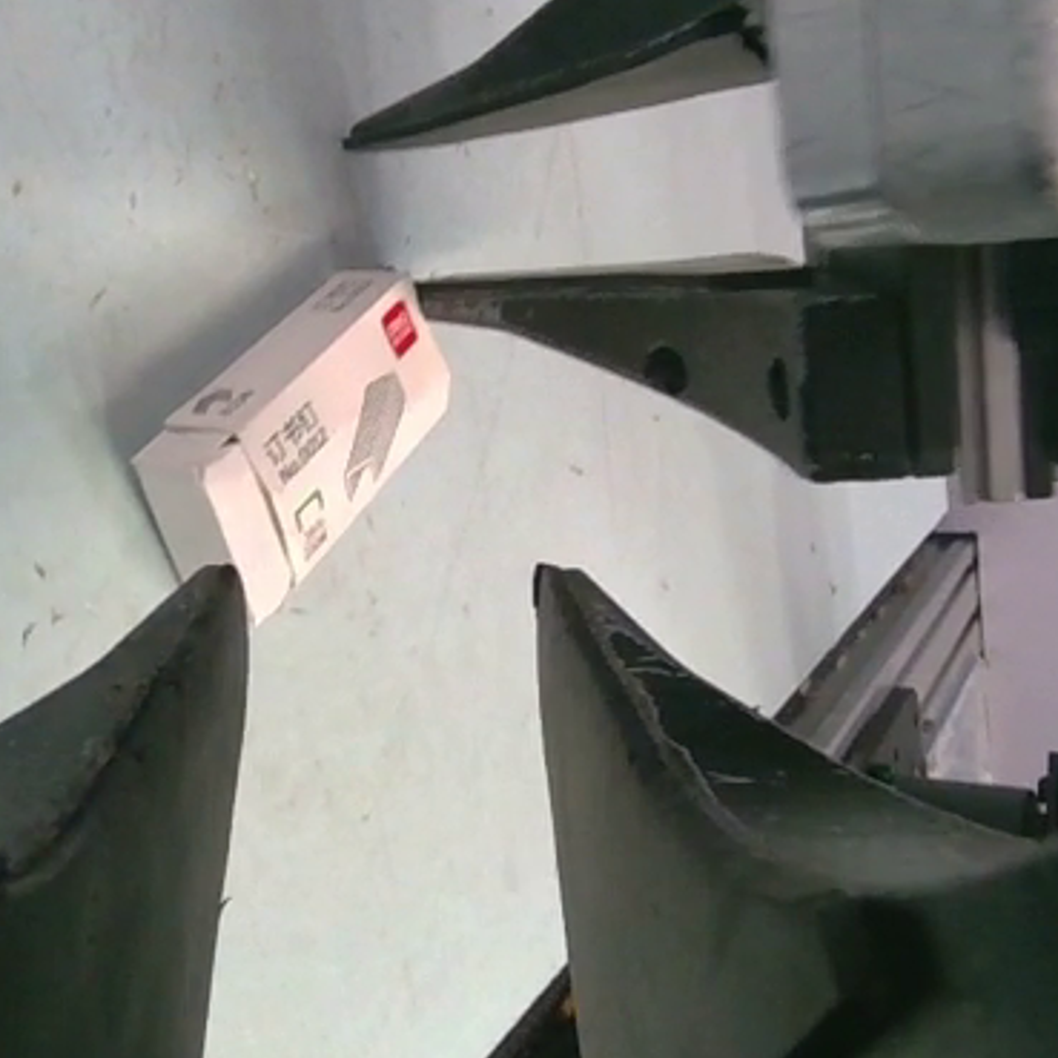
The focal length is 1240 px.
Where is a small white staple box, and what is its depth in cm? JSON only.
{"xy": [265, 465], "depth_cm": 18.5}
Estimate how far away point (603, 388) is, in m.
0.33
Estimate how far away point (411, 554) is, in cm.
24.9
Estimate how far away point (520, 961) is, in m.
0.28
